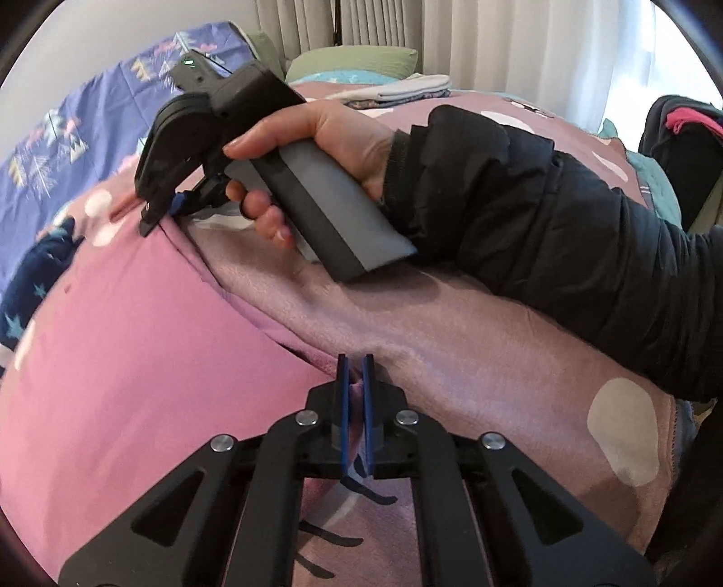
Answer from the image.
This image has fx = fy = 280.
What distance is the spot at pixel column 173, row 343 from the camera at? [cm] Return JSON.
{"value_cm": 11.4}

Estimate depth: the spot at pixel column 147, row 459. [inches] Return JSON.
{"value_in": 3.1}

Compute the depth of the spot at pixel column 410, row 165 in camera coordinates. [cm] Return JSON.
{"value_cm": 11.7}

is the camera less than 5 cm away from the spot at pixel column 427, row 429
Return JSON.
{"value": false}

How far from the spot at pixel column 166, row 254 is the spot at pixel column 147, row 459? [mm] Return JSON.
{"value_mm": 129}

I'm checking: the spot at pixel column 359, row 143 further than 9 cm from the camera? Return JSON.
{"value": true}

